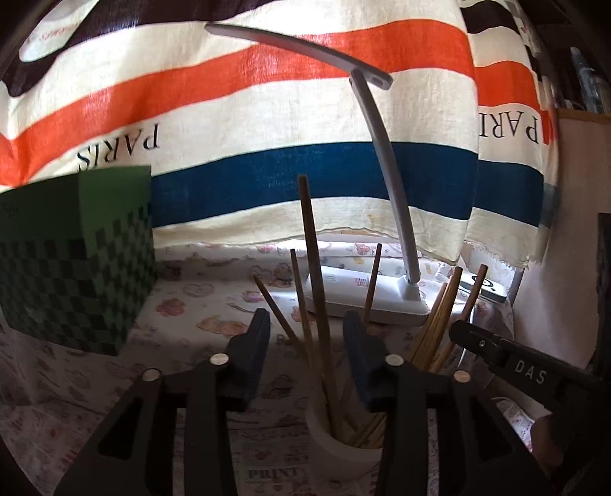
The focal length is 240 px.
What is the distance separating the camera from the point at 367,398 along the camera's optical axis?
64 mm

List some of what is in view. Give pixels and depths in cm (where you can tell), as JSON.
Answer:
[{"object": "white cup", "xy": [343, 454], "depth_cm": 12.5}, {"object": "dark chopstick", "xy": [313, 267]}]

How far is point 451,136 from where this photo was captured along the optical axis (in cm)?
15.6

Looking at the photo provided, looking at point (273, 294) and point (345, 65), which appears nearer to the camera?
point (345, 65)

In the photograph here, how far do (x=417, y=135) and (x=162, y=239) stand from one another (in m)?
0.288

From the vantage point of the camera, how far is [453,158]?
16.3 cm

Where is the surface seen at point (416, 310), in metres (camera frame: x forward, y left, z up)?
(0.204, -0.108, -0.054)

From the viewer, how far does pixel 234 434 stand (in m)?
0.203

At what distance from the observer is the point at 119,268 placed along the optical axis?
0.459ft

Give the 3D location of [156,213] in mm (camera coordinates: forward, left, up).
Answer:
(233, 173, 48)

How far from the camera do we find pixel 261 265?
273 millimetres

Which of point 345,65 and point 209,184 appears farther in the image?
point 209,184

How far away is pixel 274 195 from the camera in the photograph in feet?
0.833

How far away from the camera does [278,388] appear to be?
19.7cm

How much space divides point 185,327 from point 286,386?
0.107 m

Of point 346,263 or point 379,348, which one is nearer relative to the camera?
point 379,348

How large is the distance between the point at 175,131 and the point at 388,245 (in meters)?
0.328

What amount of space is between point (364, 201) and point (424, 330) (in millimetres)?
155
